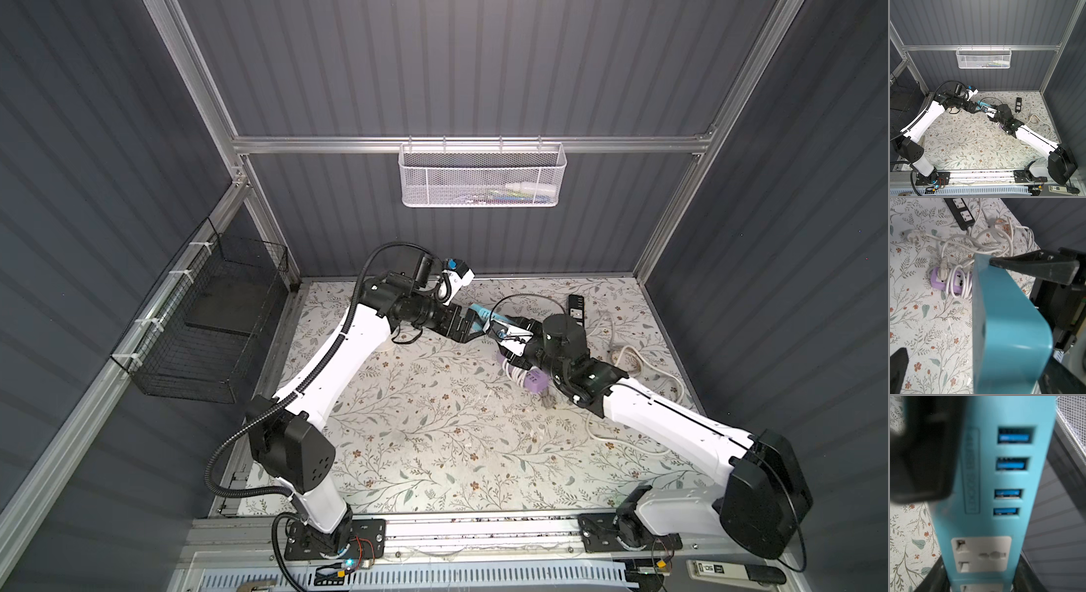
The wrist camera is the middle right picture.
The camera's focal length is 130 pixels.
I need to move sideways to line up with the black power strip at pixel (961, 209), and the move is 3 cm to the left.
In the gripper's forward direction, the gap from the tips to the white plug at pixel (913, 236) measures 30 cm.
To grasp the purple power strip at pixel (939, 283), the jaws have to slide left.
